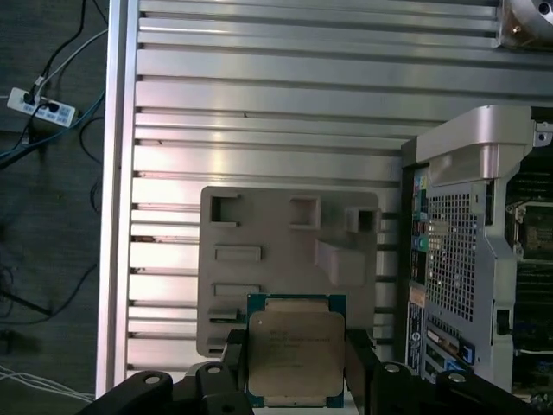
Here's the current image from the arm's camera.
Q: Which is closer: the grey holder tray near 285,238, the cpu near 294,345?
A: That's the cpu.
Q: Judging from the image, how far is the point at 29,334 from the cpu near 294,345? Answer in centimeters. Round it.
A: It's about 146 centimeters.
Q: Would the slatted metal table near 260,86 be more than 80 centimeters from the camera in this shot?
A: No.
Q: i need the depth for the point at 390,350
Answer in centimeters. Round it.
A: The depth is 43 centimeters.
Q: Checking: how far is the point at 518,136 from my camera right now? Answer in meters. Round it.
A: Its depth is about 0.26 meters.
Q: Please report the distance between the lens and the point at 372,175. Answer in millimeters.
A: Approximately 430 millimeters.
